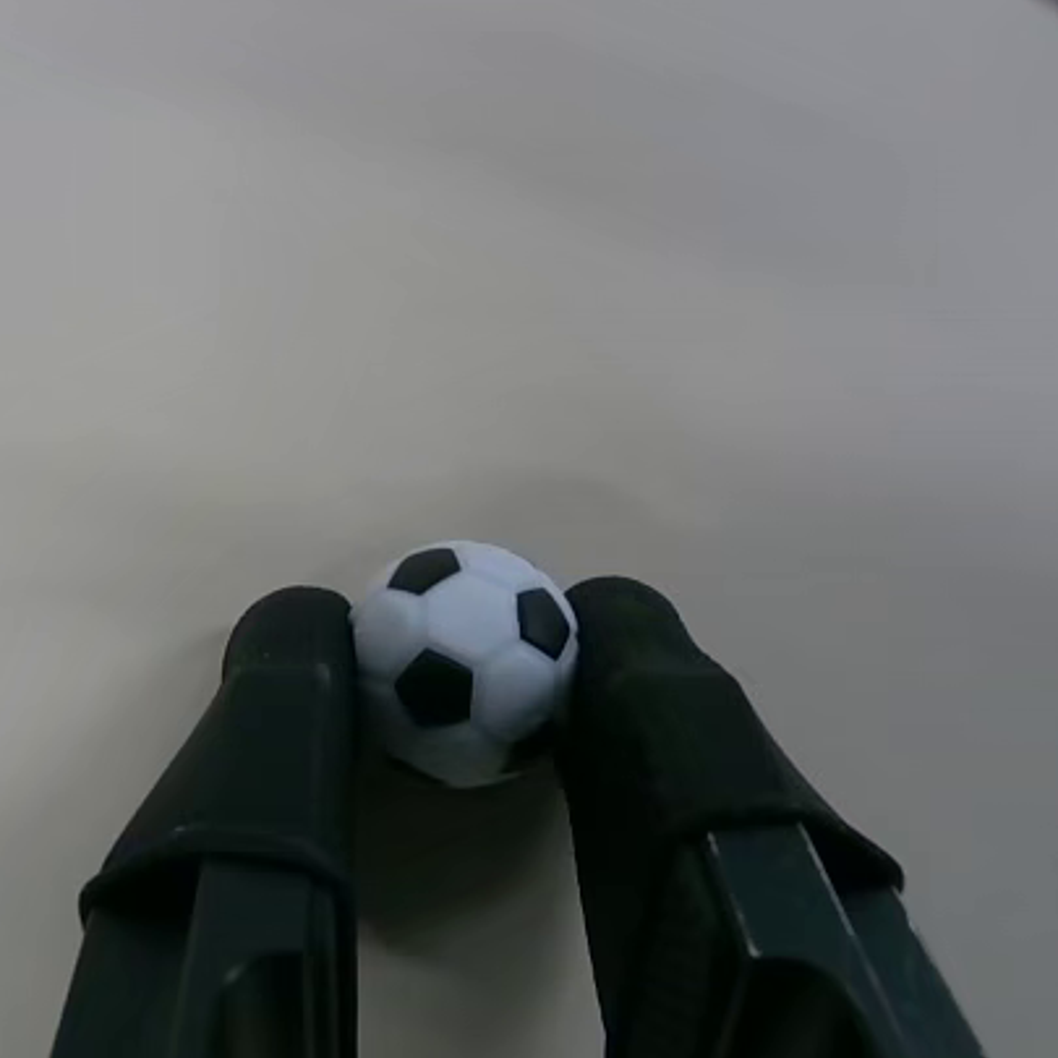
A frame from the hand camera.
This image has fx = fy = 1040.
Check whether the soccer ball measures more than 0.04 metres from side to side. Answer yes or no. No.
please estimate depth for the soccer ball It's 0.083 metres away.
